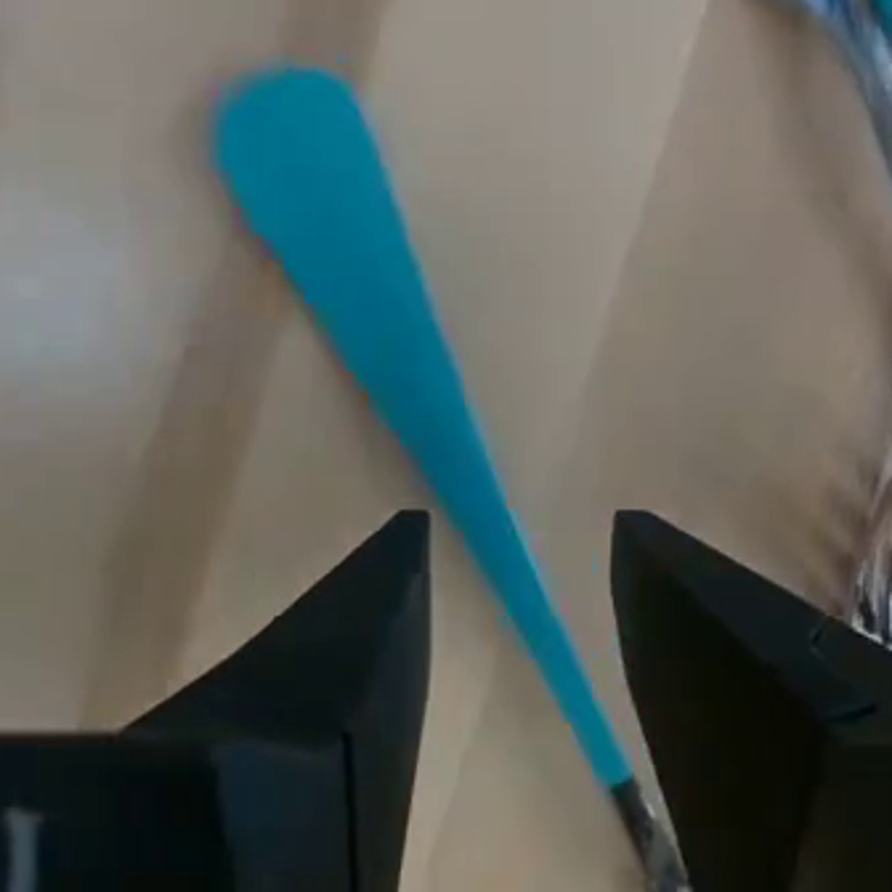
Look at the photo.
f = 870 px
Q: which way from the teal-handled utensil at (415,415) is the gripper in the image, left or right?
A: right
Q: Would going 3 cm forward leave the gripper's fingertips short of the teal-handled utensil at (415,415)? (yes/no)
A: no
